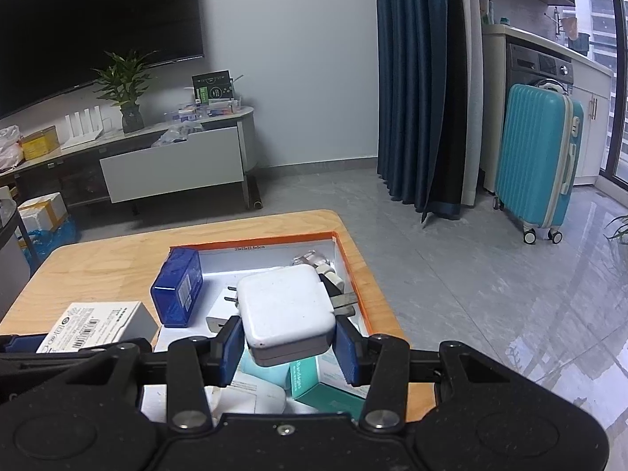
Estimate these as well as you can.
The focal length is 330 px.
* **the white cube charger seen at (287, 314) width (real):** 1.5 in.
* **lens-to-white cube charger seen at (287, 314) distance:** 5.2 in.
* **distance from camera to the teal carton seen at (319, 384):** 7.9 in.
